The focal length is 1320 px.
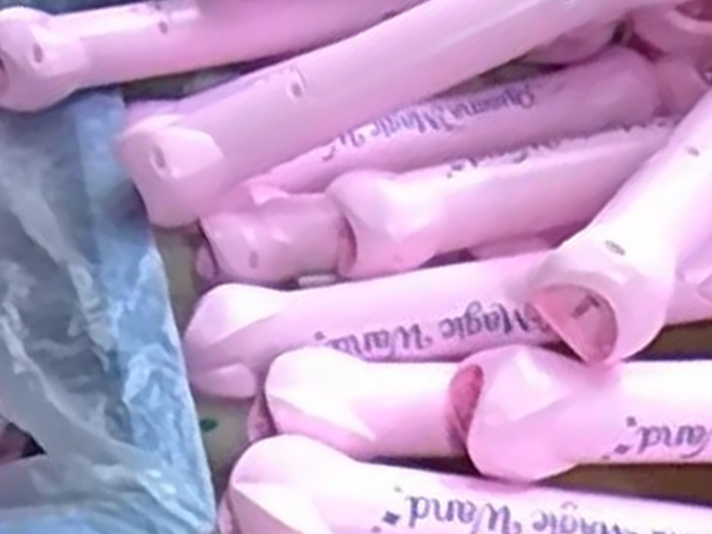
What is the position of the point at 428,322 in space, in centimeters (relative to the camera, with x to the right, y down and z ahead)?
(2.9, 2.2, 52.7)

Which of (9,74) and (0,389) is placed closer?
(0,389)

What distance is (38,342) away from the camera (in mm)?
514

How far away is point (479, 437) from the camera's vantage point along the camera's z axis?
0.47 meters

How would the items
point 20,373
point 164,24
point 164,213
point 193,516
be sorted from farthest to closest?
point 164,24
point 164,213
point 20,373
point 193,516

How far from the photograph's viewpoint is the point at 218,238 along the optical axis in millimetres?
571

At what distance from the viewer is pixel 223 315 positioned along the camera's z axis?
0.53m

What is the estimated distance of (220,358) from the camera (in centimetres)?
52.7

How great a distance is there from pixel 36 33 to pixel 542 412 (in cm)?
29.8

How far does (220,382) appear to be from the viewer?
530 mm

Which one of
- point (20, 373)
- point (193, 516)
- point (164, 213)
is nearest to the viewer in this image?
point (193, 516)

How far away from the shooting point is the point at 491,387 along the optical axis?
46.8 cm

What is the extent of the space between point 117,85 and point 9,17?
0.210 ft

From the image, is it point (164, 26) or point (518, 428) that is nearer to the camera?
point (518, 428)

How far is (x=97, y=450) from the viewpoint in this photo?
1.515 feet

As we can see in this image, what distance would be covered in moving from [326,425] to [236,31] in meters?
0.24

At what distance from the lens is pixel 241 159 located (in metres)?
0.56

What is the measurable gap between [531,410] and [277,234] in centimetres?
15.9

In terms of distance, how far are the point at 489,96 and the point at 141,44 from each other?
0.17m

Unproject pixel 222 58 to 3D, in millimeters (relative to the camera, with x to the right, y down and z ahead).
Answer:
(-68, -105, 661)

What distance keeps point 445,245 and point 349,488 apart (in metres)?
0.13

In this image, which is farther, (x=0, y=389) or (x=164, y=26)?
(x=164, y=26)

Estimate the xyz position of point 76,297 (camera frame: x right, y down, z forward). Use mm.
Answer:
(-111, 12, 520)
